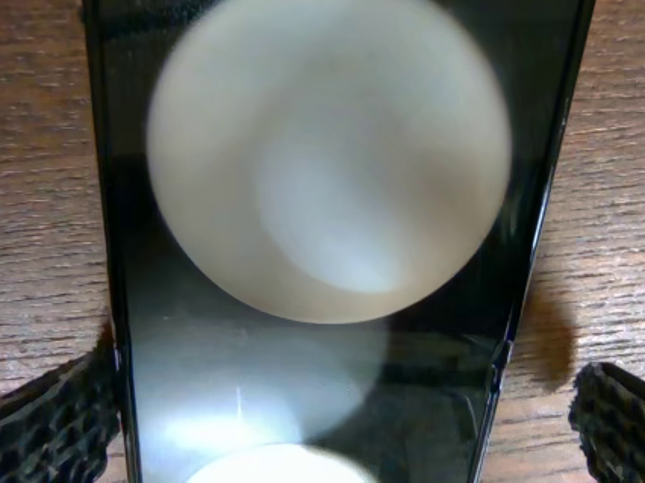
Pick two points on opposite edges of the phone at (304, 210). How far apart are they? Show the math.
True size ≈ 7.7 cm
Opposite edges: (105, 210), (544, 210)
Size in pixels = 544 − 105 = 439 px
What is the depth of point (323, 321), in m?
0.091
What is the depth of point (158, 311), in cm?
9.0
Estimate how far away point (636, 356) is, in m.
0.102
